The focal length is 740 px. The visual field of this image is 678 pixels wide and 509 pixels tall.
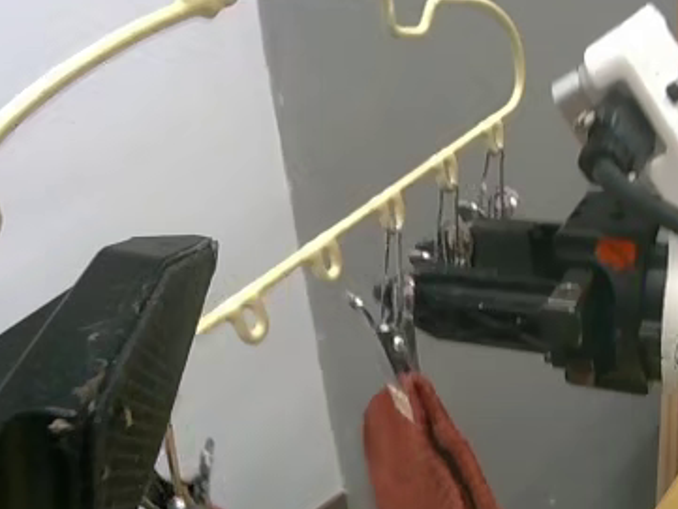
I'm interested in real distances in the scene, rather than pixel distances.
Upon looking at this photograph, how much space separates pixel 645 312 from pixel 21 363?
0.630ft

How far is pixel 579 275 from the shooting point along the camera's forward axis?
0.22 m

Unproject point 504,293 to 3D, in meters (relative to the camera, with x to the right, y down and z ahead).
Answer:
(0.053, 0.013, 0.233)

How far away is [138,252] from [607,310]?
0.17 meters

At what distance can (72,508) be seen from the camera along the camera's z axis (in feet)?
0.23

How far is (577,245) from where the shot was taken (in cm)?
22.3

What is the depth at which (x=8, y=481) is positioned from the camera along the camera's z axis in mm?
65

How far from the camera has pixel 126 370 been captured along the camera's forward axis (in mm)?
71

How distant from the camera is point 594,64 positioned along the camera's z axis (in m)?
0.19

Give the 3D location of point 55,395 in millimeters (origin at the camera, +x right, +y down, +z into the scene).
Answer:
(-25, 12, 67)

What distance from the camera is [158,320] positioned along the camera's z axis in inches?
3.13

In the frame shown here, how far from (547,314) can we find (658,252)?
0.128 feet

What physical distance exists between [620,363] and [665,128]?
0.08 metres

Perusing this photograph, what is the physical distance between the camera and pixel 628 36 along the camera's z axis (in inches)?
7.32

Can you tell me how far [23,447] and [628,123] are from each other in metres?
0.17

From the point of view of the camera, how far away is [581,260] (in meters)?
0.22

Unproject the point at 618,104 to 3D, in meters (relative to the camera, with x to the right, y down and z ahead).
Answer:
(0.073, -0.039, 0.187)
